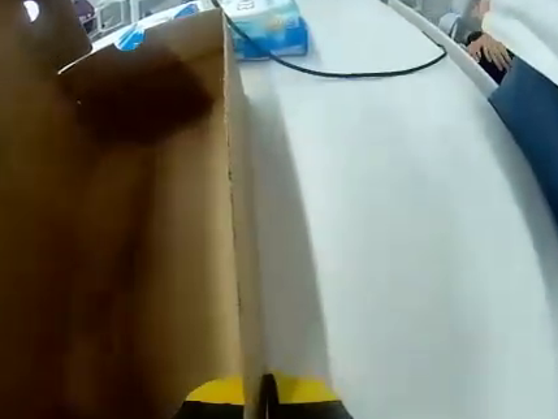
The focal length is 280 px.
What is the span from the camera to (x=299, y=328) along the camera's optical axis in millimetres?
138

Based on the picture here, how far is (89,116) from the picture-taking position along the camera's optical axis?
0.664 ft

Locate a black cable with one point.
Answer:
(347,76)

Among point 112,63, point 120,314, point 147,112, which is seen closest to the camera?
point 120,314

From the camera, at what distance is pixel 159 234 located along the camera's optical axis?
0.176 metres

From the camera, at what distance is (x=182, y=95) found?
0.221 m

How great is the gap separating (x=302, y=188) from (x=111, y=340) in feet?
0.539

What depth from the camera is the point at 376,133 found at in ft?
0.667

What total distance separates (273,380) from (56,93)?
0.262 m

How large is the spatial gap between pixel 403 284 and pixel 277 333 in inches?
3.09

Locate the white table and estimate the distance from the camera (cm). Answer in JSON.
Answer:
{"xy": [411, 224], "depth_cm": 16.3}

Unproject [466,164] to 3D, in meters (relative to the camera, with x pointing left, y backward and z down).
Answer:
(-0.152, -0.184, -0.043)

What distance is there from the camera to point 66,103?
0.174m

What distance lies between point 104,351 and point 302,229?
0.152m

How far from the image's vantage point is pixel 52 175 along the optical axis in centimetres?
15.6

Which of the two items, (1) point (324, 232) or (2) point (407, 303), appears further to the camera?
(1) point (324, 232)

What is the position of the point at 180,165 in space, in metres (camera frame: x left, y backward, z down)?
(0.075, -0.201, -0.035)

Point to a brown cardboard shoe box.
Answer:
[60,263]

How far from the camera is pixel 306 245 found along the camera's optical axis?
0.162 metres

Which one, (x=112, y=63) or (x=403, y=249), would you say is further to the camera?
(x=112, y=63)
